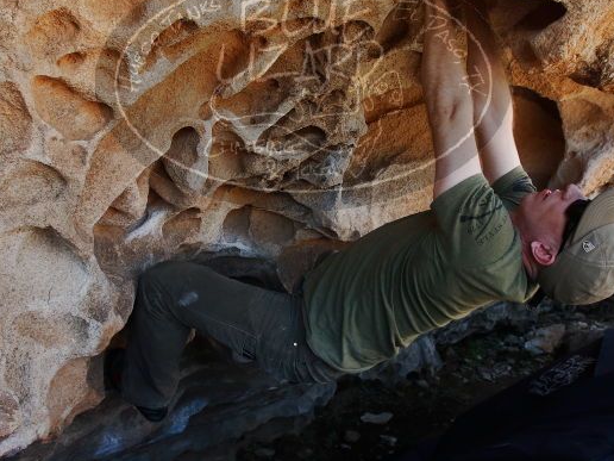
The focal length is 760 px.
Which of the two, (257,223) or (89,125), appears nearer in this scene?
(89,125)

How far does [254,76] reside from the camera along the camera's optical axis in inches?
68.8

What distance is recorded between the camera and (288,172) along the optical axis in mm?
2148

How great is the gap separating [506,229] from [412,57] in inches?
25.4

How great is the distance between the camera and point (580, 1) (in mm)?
1621

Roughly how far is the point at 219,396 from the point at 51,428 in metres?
0.96

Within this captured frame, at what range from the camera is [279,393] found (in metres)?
3.07

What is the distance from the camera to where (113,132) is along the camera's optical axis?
5.60ft

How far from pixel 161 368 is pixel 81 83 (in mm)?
906

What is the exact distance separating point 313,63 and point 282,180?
407 mm

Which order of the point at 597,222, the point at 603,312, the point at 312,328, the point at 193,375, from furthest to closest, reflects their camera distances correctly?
the point at 603,312
the point at 193,375
the point at 312,328
the point at 597,222

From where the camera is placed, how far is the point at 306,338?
81.1 inches

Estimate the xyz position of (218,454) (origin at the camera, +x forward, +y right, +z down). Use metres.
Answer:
(2.98, -0.35, 0.87)

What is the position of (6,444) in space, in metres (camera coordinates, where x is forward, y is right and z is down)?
(1.65, -0.65, 0.46)

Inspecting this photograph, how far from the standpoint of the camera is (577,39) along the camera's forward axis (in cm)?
171

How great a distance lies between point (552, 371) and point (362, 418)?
3.30 ft

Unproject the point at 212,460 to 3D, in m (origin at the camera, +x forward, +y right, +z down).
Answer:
(2.96, -0.37, 0.89)

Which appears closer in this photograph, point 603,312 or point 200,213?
point 200,213

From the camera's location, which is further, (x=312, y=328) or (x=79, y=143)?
(x=312, y=328)

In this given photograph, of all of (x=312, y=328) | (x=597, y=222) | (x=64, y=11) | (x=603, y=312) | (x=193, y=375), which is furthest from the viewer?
(x=603, y=312)

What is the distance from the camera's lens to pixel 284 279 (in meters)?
2.46

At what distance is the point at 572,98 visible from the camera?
234cm

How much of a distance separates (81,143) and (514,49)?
106 cm
